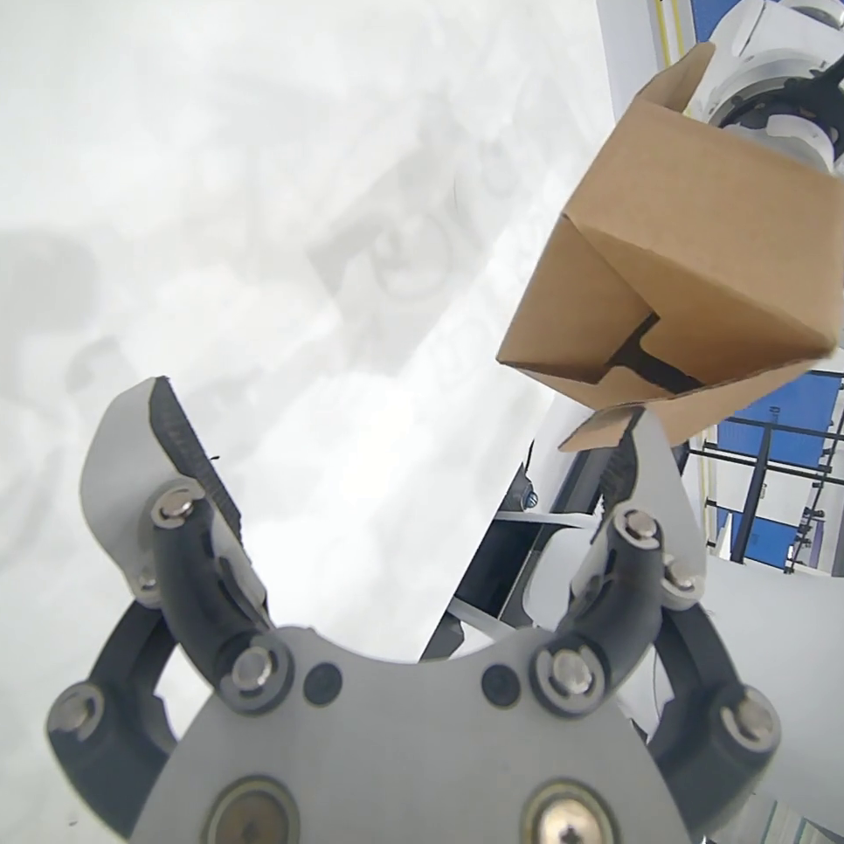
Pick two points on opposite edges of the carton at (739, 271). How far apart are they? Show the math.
Real span ≈ 7.9 cm
Endpoints: (576, 189), (842, 323)
Apparent span = √((842 − 576)² + (323 − 189)²) = 298 px
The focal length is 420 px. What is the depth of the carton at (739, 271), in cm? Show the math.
Depth = focal length × real span / apparent span = 420 × 7.9 / 298 = 11.1 cm
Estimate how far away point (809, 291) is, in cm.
10.7
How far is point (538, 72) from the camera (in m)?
0.382
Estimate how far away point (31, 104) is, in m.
0.141
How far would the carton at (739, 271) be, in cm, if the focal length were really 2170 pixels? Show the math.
Depth = focal length × real span / apparent span = 2170 × 7.9 / 298 = 57.5 cm
